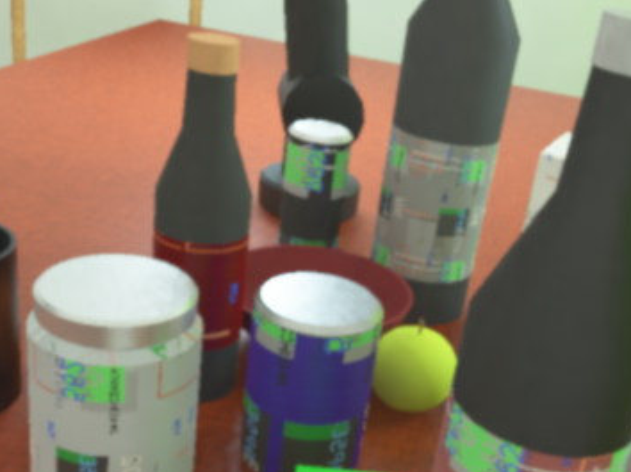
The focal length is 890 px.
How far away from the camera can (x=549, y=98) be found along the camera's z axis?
1655 mm

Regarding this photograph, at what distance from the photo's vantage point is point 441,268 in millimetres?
712

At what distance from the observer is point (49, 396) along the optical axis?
1.339 ft

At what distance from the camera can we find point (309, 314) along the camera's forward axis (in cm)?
48.5

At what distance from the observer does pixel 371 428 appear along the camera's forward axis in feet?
1.910

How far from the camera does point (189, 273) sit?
1.808ft

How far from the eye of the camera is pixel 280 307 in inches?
19.24

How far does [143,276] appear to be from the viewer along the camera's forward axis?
1.425 ft

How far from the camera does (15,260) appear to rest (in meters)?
0.540
